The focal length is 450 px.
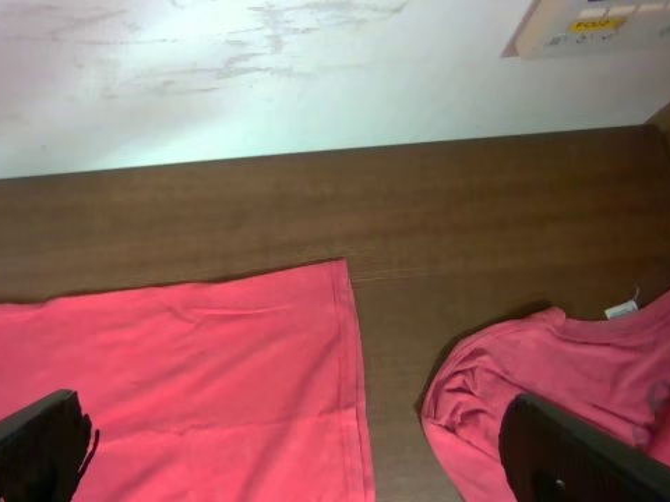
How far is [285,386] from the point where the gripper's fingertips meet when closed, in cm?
32.7

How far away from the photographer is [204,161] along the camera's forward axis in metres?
0.472

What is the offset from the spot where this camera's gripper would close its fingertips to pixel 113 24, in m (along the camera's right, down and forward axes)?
(-0.140, -0.188, 0.196)

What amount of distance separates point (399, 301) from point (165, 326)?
0.224 metres

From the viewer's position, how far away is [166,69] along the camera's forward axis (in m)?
0.339

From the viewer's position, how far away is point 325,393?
40.8 cm

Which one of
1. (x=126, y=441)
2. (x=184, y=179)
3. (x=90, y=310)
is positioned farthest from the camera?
(x=184, y=179)

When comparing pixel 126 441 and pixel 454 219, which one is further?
pixel 454 219

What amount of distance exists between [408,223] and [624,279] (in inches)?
8.62

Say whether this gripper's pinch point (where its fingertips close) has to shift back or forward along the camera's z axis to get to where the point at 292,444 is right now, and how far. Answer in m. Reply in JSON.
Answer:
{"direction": "forward", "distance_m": 0.298}

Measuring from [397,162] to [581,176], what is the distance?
0.198 m

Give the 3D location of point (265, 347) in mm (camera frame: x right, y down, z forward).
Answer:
(-65, 90, 416)

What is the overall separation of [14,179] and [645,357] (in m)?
0.649

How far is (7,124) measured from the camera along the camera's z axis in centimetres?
36.8

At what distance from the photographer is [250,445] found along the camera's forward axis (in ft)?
1.278

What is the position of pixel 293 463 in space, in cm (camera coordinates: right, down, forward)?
(-3.6, 18.4, 38.9)

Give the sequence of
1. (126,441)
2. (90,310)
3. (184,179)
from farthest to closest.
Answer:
1. (184,179)
2. (90,310)
3. (126,441)

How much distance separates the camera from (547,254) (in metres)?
0.474

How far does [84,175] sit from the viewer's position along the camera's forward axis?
455 millimetres

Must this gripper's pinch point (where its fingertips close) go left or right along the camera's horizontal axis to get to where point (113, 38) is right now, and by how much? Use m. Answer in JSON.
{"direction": "left", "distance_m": 0.146}

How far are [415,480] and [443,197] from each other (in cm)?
27.1

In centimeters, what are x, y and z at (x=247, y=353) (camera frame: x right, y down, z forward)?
(-8.1, 9.5, 41.3)

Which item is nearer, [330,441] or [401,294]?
[330,441]

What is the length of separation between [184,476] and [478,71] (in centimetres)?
43.2

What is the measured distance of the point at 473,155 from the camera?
1.651 feet

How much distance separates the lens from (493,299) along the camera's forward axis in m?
0.453

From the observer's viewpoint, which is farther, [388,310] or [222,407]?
[388,310]
